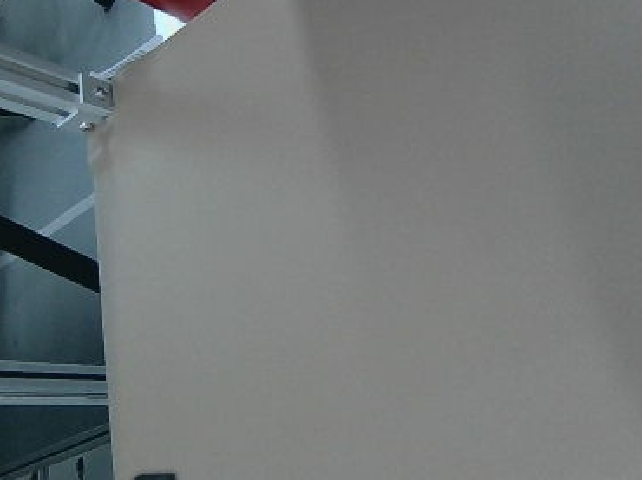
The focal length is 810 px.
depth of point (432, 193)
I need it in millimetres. 376 mm
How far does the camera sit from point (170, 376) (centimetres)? 50.2 cm
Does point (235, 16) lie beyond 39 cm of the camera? yes
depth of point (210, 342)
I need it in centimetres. 48.3 cm
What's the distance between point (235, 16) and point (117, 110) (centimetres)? 14.3 cm
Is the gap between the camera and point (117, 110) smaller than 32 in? yes
